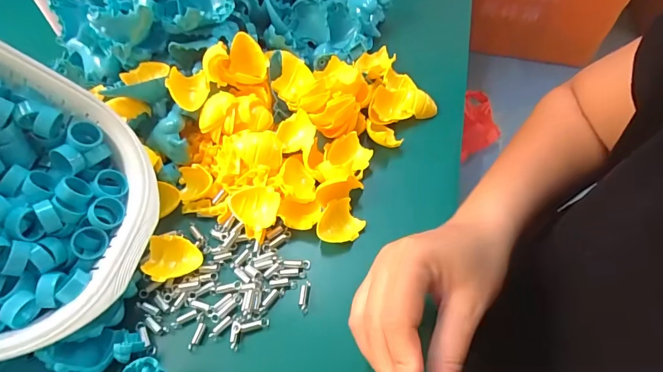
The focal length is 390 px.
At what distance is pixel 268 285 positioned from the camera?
331 mm

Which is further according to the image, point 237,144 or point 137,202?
point 237,144

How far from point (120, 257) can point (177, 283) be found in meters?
0.050

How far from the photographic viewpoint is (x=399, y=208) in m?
0.432

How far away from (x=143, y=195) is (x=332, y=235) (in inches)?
6.57

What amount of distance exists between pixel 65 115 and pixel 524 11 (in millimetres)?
1478

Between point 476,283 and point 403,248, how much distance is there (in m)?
0.048

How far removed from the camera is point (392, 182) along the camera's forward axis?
0.424 meters

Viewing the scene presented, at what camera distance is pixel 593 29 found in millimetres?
1483

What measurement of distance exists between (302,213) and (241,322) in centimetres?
11.0

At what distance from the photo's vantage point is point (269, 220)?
0.346m

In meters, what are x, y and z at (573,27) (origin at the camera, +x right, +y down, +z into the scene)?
(0.893, -0.585, 1.444)

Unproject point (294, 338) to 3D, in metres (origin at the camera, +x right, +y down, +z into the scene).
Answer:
(-0.030, 0.122, 0.313)

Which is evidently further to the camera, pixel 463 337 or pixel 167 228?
pixel 167 228

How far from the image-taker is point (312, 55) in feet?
1.544

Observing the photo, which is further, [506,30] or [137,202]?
[506,30]

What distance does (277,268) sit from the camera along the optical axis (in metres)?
0.338

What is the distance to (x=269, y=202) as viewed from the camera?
0.351 m

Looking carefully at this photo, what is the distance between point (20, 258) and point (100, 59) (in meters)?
0.227

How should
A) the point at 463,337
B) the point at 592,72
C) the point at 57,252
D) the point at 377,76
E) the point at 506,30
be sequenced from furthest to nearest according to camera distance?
1. the point at 506,30
2. the point at 377,76
3. the point at 592,72
4. the point at 57,252
5. the point at 463,337

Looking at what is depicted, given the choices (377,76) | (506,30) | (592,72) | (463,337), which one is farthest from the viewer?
(506,30)

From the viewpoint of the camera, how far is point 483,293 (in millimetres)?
237

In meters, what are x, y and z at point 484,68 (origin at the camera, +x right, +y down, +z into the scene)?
(0.604, -0.465, 1.543)
